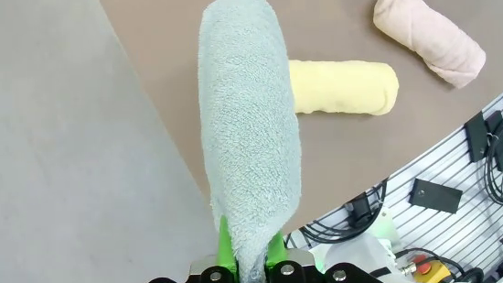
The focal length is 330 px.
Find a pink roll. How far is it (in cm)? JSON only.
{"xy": [429, 48], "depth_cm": 44.6}
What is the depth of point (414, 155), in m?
0.517
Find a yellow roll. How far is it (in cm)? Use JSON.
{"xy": [344, 86], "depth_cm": 44.8}
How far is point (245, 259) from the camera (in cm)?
12.0
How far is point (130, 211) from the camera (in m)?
1.500
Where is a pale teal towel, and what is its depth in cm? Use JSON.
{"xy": [249, 138], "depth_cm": 13.0}
